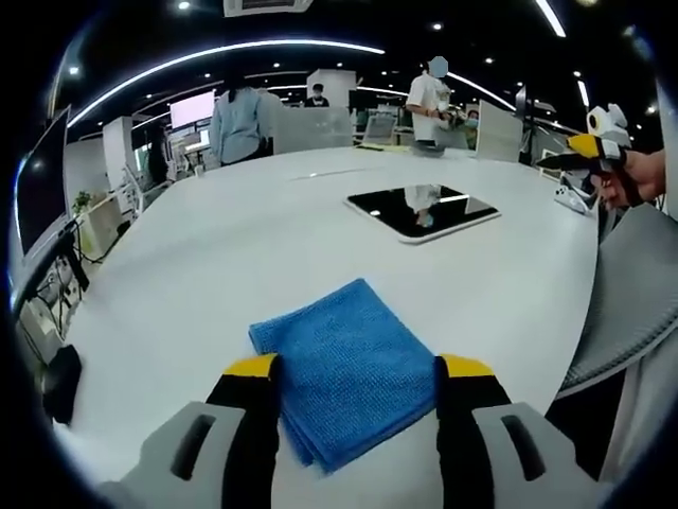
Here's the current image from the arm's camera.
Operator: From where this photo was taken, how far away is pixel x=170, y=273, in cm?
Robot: Close to 20.5 cm.
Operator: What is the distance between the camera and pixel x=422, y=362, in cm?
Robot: Close to 11.7 cm.
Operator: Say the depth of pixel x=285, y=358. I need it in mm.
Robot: 121 mm, roughly.
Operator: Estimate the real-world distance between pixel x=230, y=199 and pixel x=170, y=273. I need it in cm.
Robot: Looks like 25.4 cm.
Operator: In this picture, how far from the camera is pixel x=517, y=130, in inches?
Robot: Maybe 44.3 in.
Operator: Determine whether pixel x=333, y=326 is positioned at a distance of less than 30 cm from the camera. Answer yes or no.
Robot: yes
